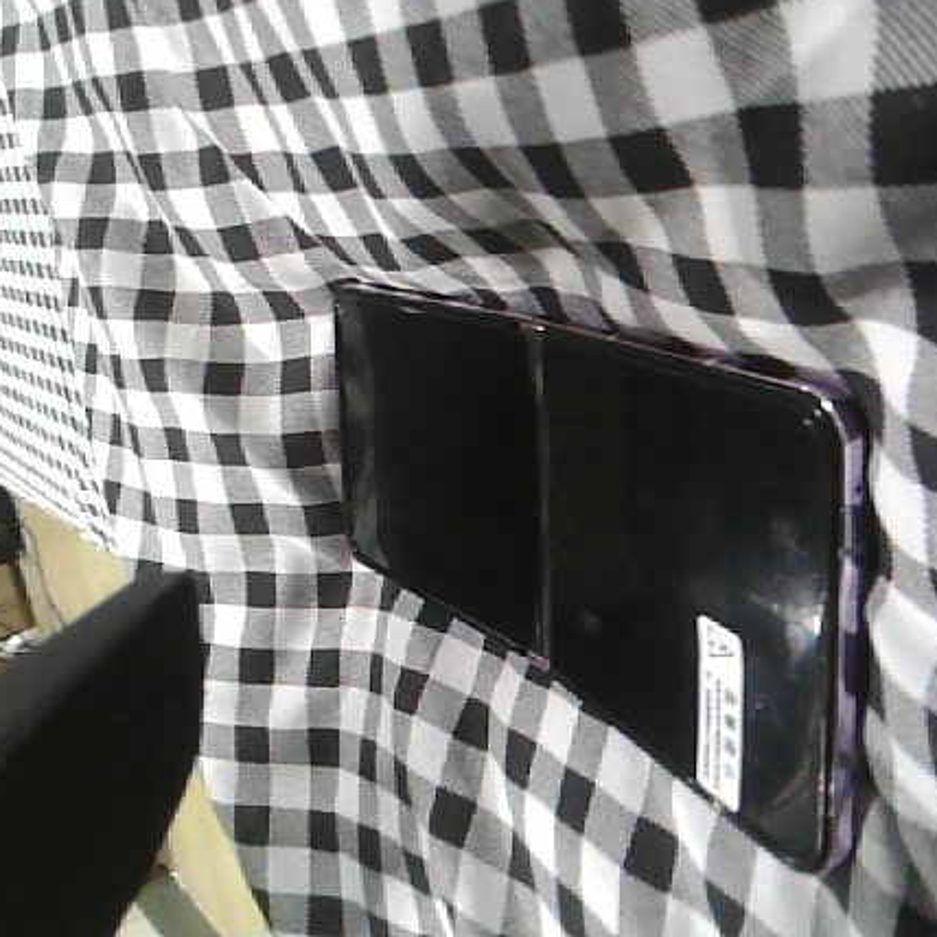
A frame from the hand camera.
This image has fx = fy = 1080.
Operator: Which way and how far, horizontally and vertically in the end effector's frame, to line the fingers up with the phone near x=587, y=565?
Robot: 0.1 cm to the left, then 3.4 cm down
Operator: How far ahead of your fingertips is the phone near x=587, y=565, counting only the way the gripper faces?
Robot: roughly 7.5 cm
